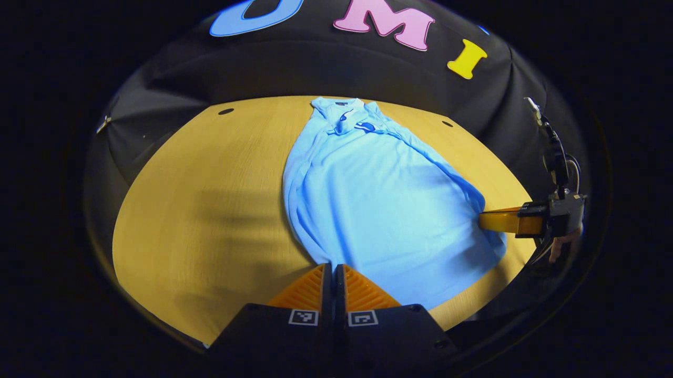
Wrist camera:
Query: Check if the collar @ column 339, row 107 is closer to camera than the wooden table @ column 200, row 210. Return JSON.
Result: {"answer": false}
Query: Which object has the greater depth, the spot at column 407, row 86 or the shirt @ column 378, row 193? Return JSON.
Result: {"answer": "spot at column 407, row 86"}
Query: camera to the spot at column 393, row 216 distance pls
Give it in centimetres. A rough figure will do. Return JSON.
Result: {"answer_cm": 19}
Query: What distance is the spot at column 259, row 83 from the camera at? Give it in centimetres. A rough figure will do. Return JSON.
Result: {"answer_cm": 41}
Query: Which would the camera see as farther away: the spot at column 433, row 157 or the spot at column 217, row 154? Return JSON.
Result: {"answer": "spot at column 433, row 157"}
Query: The spot at column 393, row 175 and the spot at column 245, row 94: which one is nearer to the camera? Return JSON.
Result: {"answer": "spot at column 393, row 175"}
Query: How far is the wooden table @ column 200, row 210 located from the spot at column 407, row 86? Give it in centimetres. A rough figure will do. Return JSON.
Result: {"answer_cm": 74}
